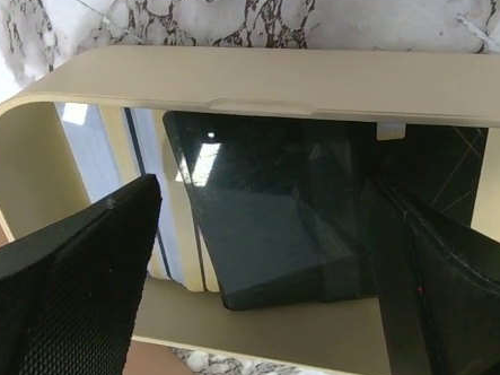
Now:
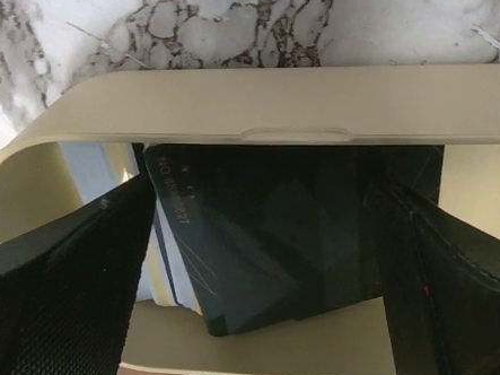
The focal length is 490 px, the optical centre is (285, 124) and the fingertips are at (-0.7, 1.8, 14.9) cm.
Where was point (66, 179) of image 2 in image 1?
[60, 137]
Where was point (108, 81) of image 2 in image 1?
[104, 51]
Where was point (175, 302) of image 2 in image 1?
[168, 275]
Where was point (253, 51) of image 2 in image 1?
[243, 32]
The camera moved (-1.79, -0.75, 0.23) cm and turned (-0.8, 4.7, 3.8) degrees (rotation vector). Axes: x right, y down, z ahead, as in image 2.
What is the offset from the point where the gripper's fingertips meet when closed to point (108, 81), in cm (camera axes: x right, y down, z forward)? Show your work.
In image 1: (104, 51)
Lens distortion: small
Corrected for the turn = (104, 51) rotated by (0.8, -4.7, -3.8) degrees = (51, 55)
Disparity in x = 51 - 108 = -57 px
Pixels from centre = 51 - 285 = -234 px
Depth = (focal length * move right - pixels from centre * move ahead) / disparity = (490 * (-1.79) - (-234) * 0.23) / (-57) = (-877.1 - (-53.82)) / (-57) = -823.28 / (-57) = 14.4 cm
Right of the camera = (x - centre x) * depth / focal length = (108 - 285) * 14.4 / 490 = -5.2 cm
Down from the camera = (y - centre y) * depth / focal length = (81 - 124) * 14.4 / 490 = -1.3 cm
Offset = (right, down, depth) - fingertips = (-5.2, -1.3, 14.4) - (-0.7, 1.8, 14.9) = (-4.5, -3.1, -0.5) cm
Is that point where the fingertips would close? no
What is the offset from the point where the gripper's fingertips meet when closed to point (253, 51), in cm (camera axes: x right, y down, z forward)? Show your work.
In image 1: (243, 32)
Lens distortion: small
Corrected for the turn = (243, 32) rotated by (0.8, -4.7, -3.8) degrees = (196, 28)
Disparity in x = 196 - 253 = -57 px
Pixels from centre = 196 - 285 = -89 px
Depth = (focal length * move right - pixels from centre * move ahead) / disparity = (490 * (-1.79) - (-89) * 0.23) / (-57) = (-877.1 - (-20.47)) / (-57) = -856.63 / (-57) = 15.0 cm
Right of the camera = (x - centre x) * depth / focal length = (253 - 285) * 15.0 / 490 = -1.0 cm
Down from the camera = (y - centre y) * depth / focal length = (51 - 124) * 15.0 / 490 = -2.2 cm
Offset = (right, down, depth) - fingertips = (-1.0, -2.2, 15.0) - (-0.7, 1.8, 14.9) = (-0.3, -4.0, 0.1) cm
Is that point where the fingertips would close? no
